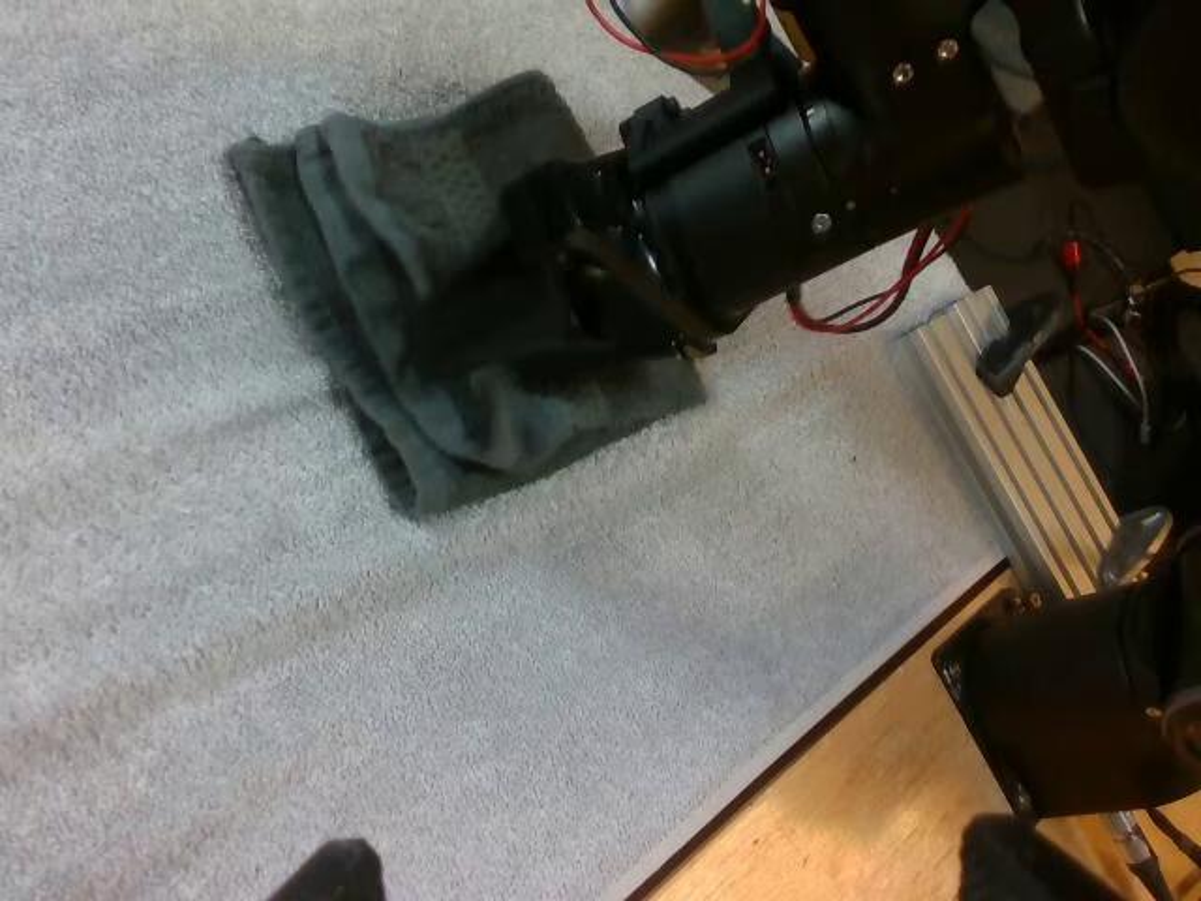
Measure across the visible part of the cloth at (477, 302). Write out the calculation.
Physical size: about 14.3 cm
Edges: (392, 124), (556, 468)
Size in the image = sqrt((556 - 392)^2 + (468 - 124)^2) = 381 px
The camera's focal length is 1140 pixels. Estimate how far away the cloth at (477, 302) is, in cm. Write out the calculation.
Depth = focal length * physical size / size in the image = 1140 * 14.3 / 381 = 42.8 cm
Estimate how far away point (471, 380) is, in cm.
41.0
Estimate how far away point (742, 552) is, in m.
0.481
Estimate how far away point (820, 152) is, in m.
0.302
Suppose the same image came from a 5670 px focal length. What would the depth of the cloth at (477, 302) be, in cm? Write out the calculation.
Depth = focal length * physical size / size in the image = 5670 * 14.3 / 381 = 212.8 cm
